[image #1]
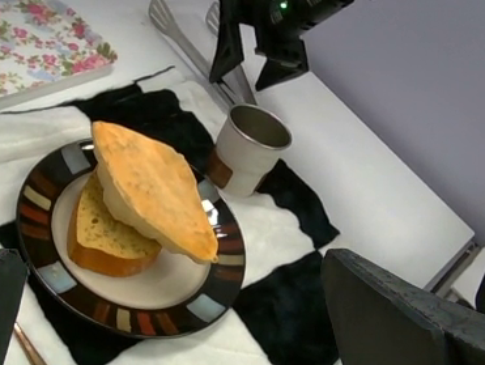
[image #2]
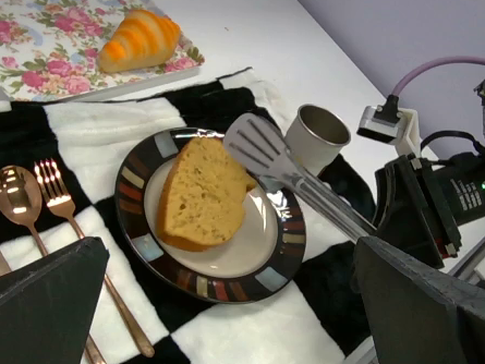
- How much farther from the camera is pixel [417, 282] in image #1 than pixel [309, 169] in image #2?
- 11.4 cm
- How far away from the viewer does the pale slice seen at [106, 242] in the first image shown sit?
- 43.0 cm
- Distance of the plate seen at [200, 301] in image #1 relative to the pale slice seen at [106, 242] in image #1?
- 10.0 cm
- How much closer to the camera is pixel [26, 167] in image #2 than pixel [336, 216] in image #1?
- 26.9 cm
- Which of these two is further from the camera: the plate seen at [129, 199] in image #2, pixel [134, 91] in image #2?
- pixel [134, 91] in image #2
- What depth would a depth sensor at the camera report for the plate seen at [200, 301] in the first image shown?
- 45.7 cm
